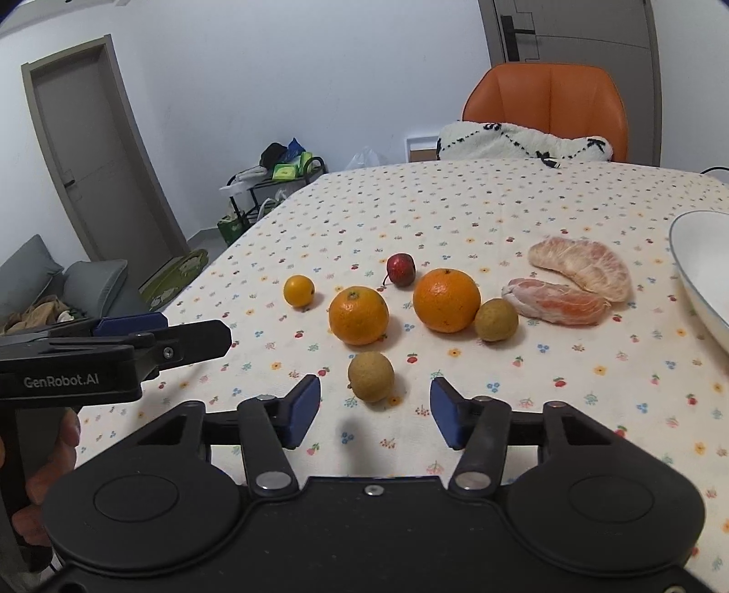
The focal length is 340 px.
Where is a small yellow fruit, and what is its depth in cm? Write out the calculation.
Pixel: (297, 289)
Endpoints: (298, 275), (298, 307)
Size in pixels = 307 - 275 = 32 px
Physical size ≈ 2.5 cm
Distance = focal length · physical size / size in pixels = 340 · 2.5 / 32 = 26.6 cm
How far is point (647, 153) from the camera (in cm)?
120.3
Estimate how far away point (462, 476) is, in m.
0.058
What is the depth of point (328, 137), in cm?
179.5
